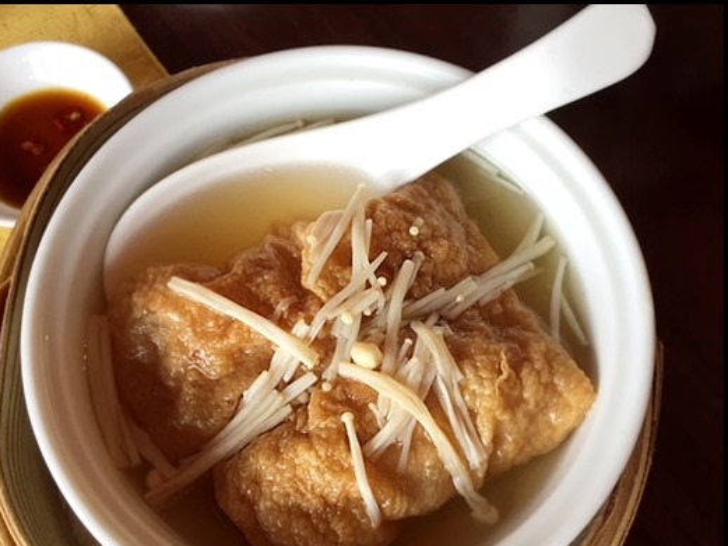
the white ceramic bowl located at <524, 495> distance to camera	0.321 meters.
